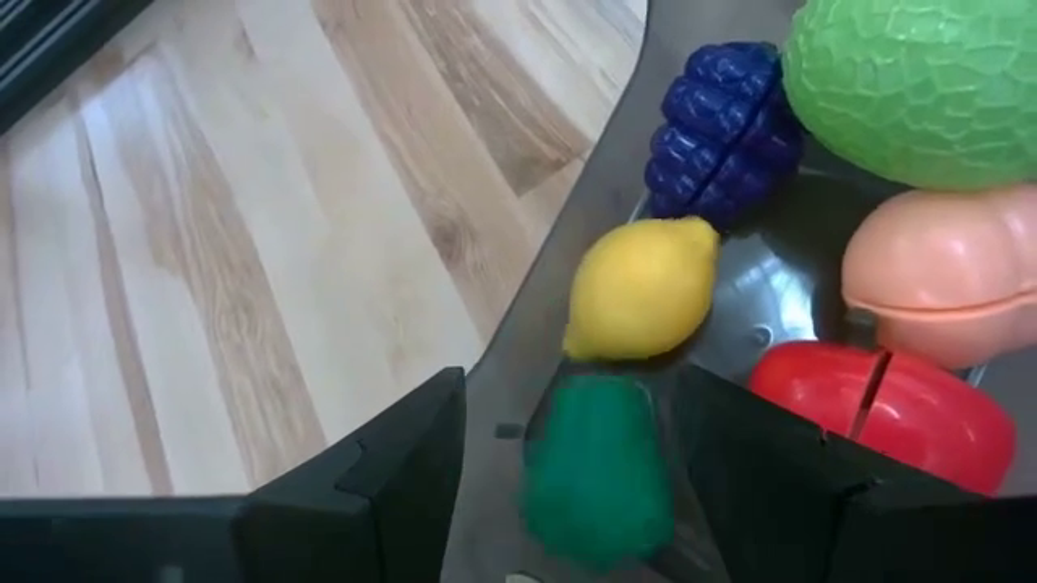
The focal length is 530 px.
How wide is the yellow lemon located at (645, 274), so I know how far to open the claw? 44 millimeters
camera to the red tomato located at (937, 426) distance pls 122 millimeters
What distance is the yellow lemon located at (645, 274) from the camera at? 163 millimeters
